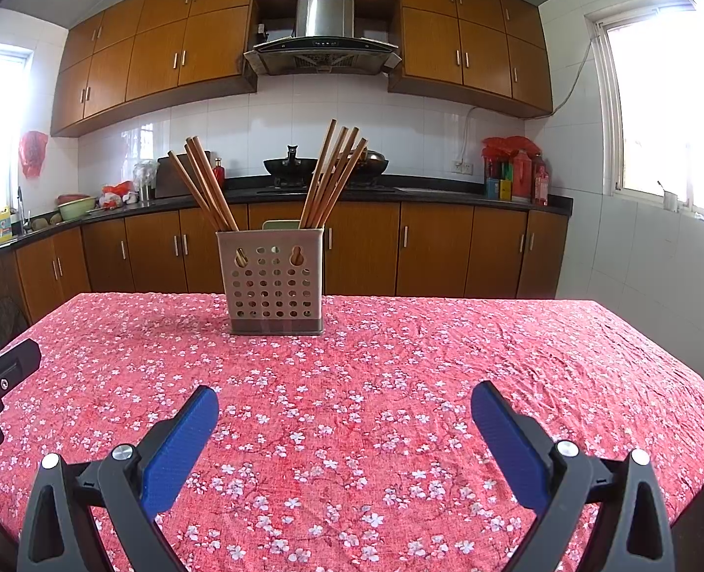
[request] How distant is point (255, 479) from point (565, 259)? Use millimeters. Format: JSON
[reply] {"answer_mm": 2125}
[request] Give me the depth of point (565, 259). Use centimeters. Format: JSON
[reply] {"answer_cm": 166.0}
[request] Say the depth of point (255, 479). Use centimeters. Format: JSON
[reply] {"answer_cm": 18.5}
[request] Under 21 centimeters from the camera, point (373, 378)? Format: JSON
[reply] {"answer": false}
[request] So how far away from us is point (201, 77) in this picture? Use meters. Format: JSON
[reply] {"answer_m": 1.292}
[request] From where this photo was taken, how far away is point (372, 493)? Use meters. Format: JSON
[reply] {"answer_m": 0.181}
